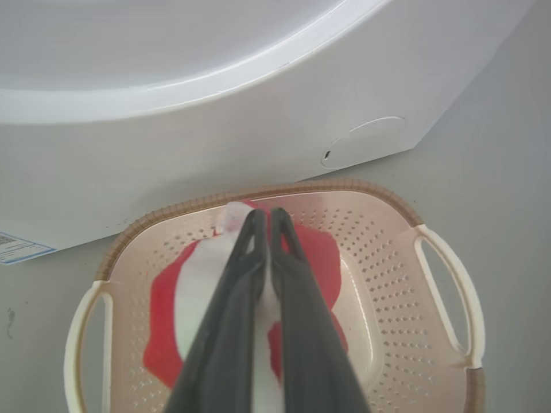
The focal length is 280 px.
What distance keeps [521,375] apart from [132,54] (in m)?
0.546

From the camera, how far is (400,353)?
324mm

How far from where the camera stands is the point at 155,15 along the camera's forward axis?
17.5 centimetres

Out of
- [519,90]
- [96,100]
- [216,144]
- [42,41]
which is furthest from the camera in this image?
[519,90]

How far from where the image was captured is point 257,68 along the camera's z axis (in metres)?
0.223

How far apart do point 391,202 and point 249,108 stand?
0.552 feet

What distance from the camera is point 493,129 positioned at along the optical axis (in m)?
0.490

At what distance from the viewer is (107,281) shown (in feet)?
0.787

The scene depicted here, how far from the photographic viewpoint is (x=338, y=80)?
0.242m

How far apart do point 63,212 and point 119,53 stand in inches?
8.47

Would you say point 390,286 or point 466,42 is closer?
point 466,42

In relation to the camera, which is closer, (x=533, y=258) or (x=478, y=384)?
(x=478, y=384)

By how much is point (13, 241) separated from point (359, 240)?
17.00 inches

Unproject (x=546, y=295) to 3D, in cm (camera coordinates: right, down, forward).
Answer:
(37.7, 12.5, 38.4)

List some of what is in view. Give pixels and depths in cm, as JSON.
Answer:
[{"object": "cream basket", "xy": [311, 187], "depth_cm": 28.9}, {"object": "white washing machine", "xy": [196, 144], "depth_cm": 27.1}]

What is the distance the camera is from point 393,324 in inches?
13.31

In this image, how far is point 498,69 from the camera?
53.8 cm

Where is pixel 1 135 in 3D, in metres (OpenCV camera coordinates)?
(-0.201, -0.052, 0.198)
